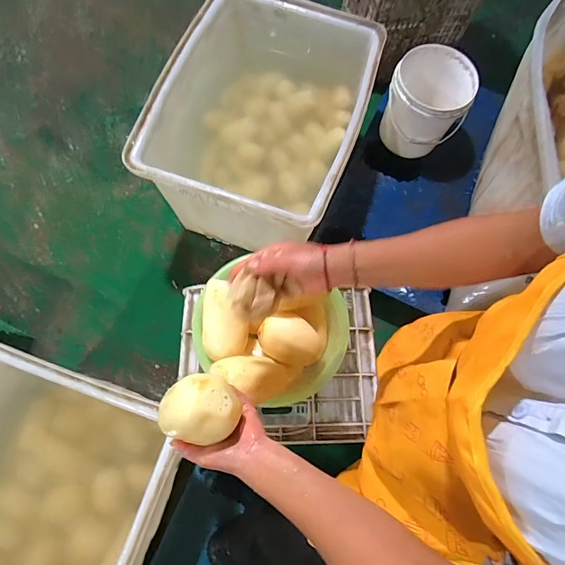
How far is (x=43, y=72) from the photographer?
1.76 meters

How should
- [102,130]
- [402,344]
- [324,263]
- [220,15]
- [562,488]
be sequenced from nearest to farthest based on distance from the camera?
[562,488] < [324,263] < [402,344] < [220,15] < [102,130]

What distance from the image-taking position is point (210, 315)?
2.059 feet

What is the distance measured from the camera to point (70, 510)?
3.339ft

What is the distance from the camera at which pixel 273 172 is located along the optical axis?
1.41 m

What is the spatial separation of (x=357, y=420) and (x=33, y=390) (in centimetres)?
86.0

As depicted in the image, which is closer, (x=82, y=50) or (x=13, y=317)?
(x=13, y=317)

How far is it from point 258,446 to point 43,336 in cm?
125.9

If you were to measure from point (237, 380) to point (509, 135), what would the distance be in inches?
34.70

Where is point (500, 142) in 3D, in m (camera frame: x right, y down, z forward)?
(0.561, -0.360, 0.956)

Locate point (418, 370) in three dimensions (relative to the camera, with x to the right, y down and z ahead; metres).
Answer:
(0.175, 0.113, 0.475)

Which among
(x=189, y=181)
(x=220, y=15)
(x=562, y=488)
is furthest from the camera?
(x=220, y=15)

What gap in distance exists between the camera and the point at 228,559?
1002 mm

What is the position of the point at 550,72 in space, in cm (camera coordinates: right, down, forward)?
(88.1, -68.8, 122.2)

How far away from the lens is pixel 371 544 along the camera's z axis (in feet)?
1.12

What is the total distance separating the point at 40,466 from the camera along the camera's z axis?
1.04 m

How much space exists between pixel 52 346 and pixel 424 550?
54.56 inches

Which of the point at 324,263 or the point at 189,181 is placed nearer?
the point at 324,263

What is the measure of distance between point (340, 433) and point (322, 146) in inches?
39.11

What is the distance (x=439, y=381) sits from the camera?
0.44m

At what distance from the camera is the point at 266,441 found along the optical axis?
1.440ft

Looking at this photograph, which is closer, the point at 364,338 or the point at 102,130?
the point at 364,338

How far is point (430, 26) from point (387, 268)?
1.56 metres
